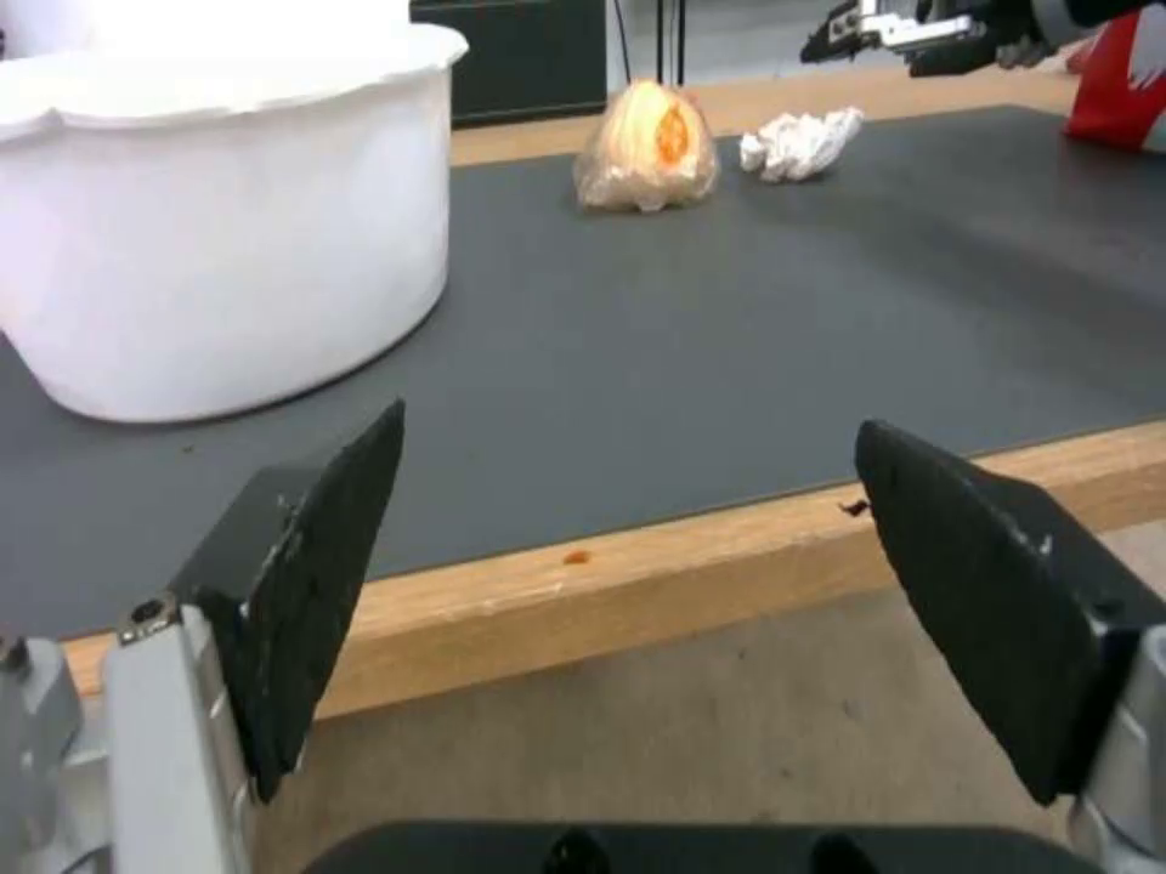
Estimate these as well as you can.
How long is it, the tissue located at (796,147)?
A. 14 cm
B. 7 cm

B

